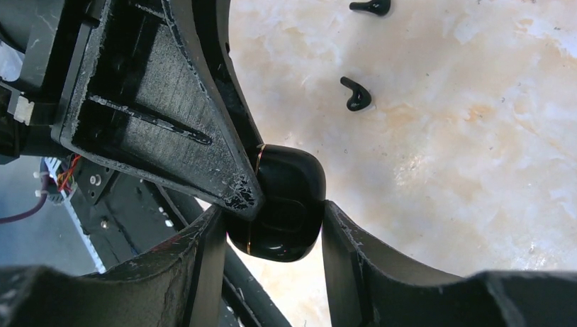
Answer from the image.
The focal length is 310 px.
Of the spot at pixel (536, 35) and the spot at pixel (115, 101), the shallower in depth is the spot at pixel (115, 101).
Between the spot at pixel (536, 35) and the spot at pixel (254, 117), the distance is 20 centimetres.
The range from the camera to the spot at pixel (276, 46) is 27 centimetres.
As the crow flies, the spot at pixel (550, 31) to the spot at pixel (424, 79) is 7 centimetres.
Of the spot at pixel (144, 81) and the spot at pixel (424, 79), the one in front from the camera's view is the spot at pixel (144, 81).
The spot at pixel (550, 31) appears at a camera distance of 18 centimetres.
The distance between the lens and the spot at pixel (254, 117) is 28 centimetres.
